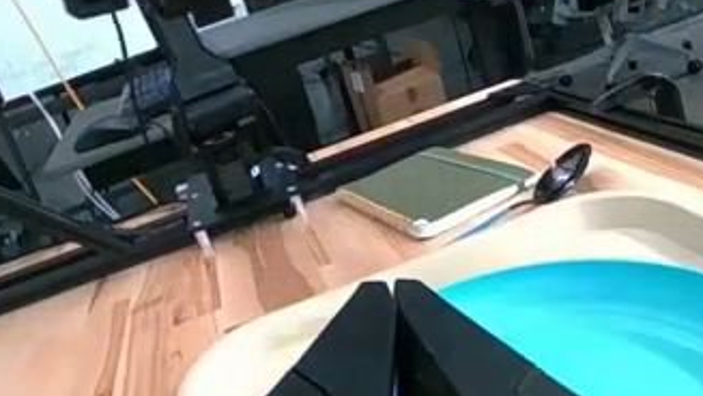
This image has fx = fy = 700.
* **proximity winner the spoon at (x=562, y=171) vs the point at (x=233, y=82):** spoon at (x=562, y=171)
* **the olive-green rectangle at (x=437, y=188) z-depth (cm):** 65.1
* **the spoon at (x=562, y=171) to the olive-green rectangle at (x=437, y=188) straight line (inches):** 4.6
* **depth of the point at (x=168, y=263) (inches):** 28.0
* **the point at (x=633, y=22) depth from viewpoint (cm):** 334.9
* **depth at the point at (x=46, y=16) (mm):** 2800
